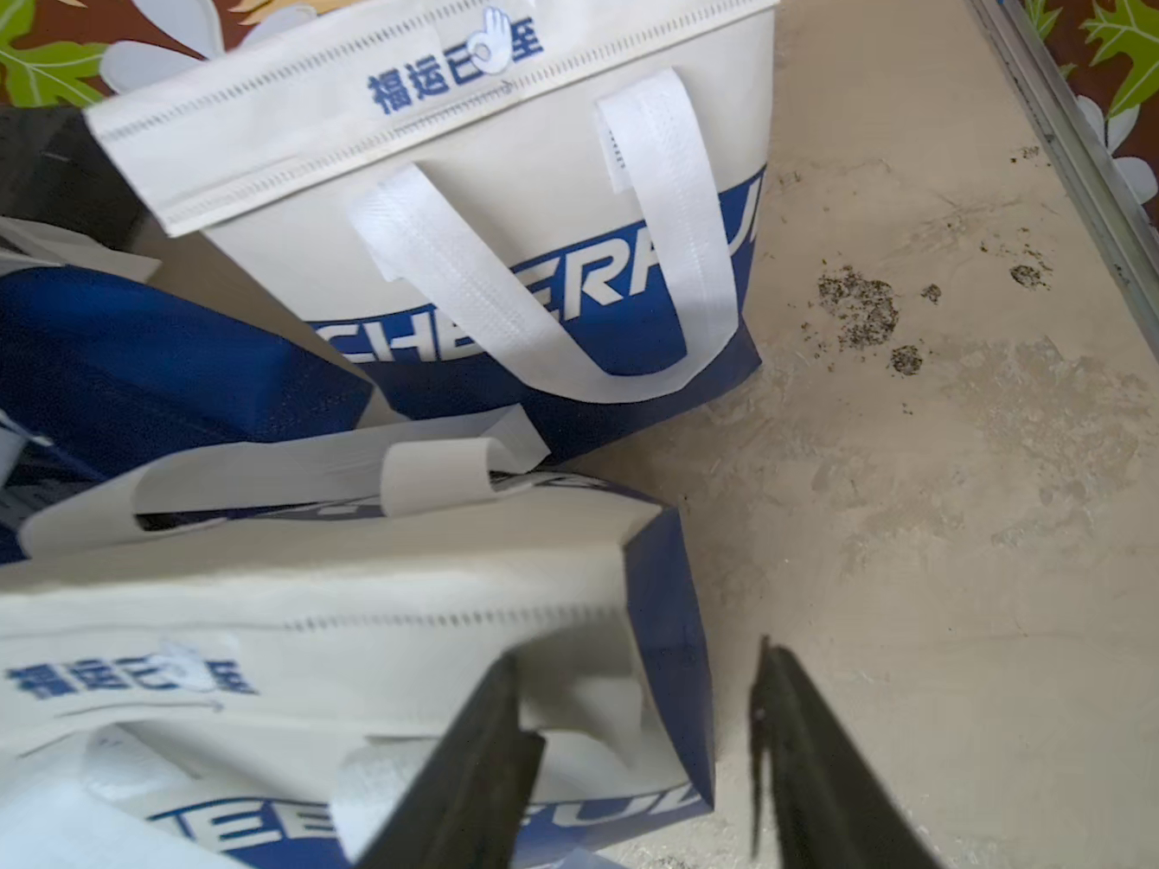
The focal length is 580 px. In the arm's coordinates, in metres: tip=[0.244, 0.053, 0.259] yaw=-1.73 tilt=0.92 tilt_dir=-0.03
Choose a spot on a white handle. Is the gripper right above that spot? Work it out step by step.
White handle: pixel (425, 247)
Going straight down, the gripper lands at: (713, 664)
Gap right in the image ≈ -0.073 m
Gap up in the image ≈ 0.110 m
Image right, in the arm's axes = (cos(yaw), sin(yaw)) = (cos(-1.73), sin(-1.73)) = (-0.159, -0.987)
Image up, in the arm's axes = (-sin(yaw), cos(yaw)) = (0.987, -0.159)
Move = gap right · image right + gap up · image up = -0.073 · (-0.159, -0.987) + 0.110 · (0.987, -0.159) = (0.120, 0.055) m
New position = tip + move = (0.244, 0.053) + (0.120, 0.055) = (0.364, 0.108) m
Distance to move = √(0.120² + 0.055²) = 0.132 m
Lined up (within 0.02 m)? 0.132 ≥ 0.02, so no
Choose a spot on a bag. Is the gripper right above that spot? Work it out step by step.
Bag: pixel (471, 165)
Going straight down, the gripper lands at: (713, 664)
Gap right in the image ≈ -0.061 m
Gap up in the image ≈ 0.136 m
Image right, in the arm's axes = (cos(yaw), sin(yaw)) = (cos(-1.73), sin(-1.73)) = (-0.159, -0.987)
Image up, in the arm's axes = (-sin(yaw), cos(yaw)) = (0.987, -0.159)
Move = gap right · image right + gap up · image up = -0.061 · (-0.159, -0.987) + 0.136 · (0.987, -0.159) = (0.144, 0.039) m
New position = tip + move = (0.244, 0.053) + (0.144, 0.039) = (0.388, 0.092) m
Distance to move = √(0.144² + 0.039²) = 0.149 m
Lined up (within 0.02 m)? 0.149 ≥ 0.02, so no
